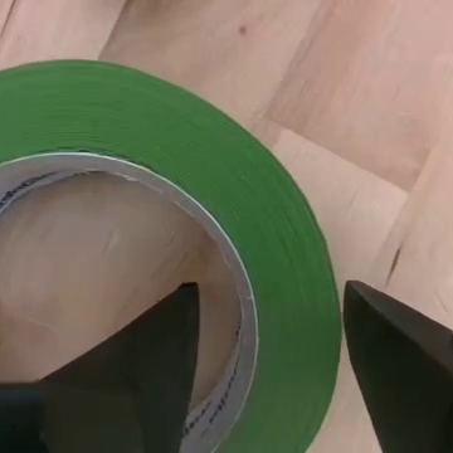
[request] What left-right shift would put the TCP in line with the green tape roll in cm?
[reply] Left 4.2 cm.
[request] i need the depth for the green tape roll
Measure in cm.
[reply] ~8.6 cm.
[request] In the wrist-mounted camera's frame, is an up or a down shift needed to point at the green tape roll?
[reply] Up.
